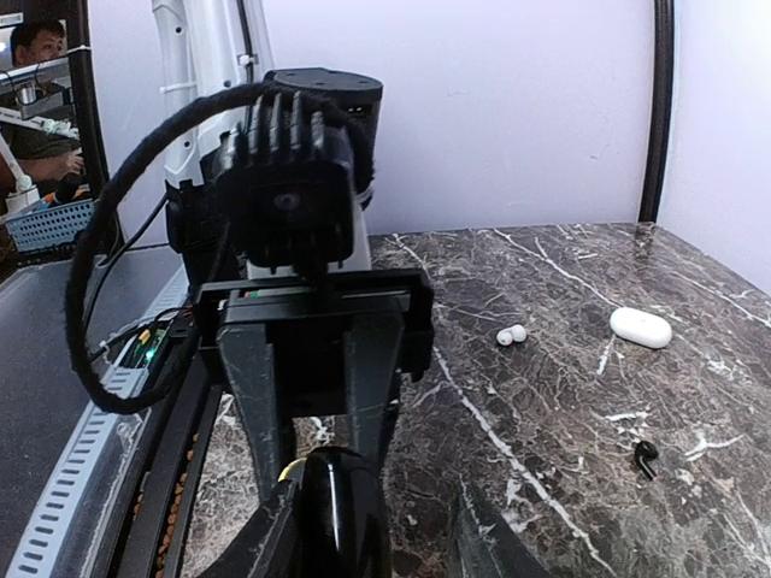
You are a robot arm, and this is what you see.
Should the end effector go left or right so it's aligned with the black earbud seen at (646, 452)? For the black earbud seen at (646, 452), it's right.
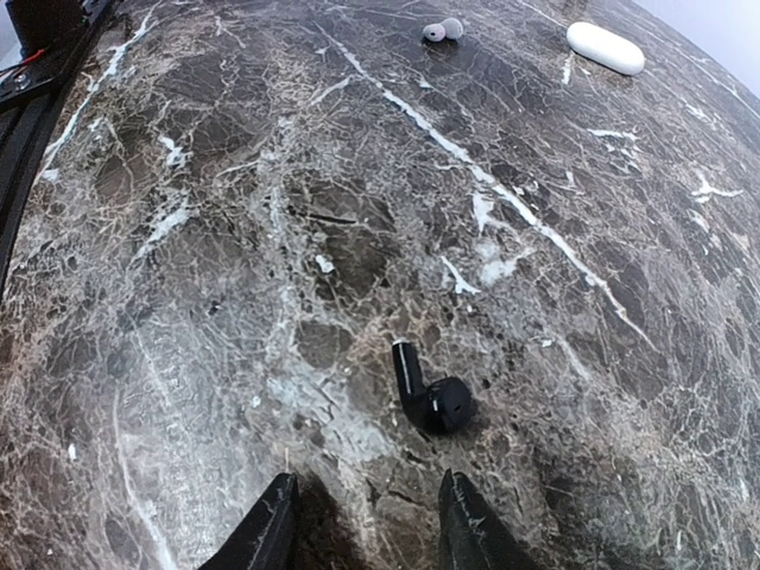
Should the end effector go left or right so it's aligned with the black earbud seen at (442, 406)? For the black earbud seen at (442, 406), it's right.
